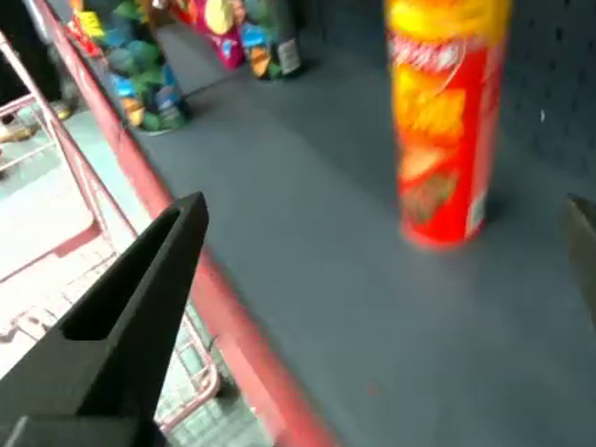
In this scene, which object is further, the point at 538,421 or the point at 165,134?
the point at 165,134

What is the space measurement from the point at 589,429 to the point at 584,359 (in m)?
0.04

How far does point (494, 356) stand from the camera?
0.28 meters

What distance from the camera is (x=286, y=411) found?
0.28 metres

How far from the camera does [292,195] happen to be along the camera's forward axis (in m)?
0.42

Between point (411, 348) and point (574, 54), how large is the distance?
0.845ft

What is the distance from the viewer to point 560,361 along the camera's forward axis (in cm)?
26.8

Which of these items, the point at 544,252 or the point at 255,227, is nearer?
the point at 544,252

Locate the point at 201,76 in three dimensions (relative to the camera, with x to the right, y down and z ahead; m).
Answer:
(-0.127, -0.195, 0.623)

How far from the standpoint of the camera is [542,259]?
321 mm

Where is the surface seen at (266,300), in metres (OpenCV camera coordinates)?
(-0.022, 0.058, 0.341)

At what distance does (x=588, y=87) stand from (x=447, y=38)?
0.612 feet

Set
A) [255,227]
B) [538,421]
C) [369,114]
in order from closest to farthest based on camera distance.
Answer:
[538,421] → [255,227] → [369,114]

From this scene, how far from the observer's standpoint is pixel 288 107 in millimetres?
530

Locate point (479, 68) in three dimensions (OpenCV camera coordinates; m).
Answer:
(0.096, -0.082, 0.233)

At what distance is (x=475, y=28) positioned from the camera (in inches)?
8.53

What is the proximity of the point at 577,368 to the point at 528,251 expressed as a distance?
9.4 centimetres

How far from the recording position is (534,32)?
35.4 centimetres

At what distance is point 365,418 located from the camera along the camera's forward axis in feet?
0.88

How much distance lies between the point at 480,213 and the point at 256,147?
0.25 m

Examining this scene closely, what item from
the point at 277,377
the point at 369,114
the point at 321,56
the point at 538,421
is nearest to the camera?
the point at 538,421

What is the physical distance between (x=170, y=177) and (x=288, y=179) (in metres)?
0.12
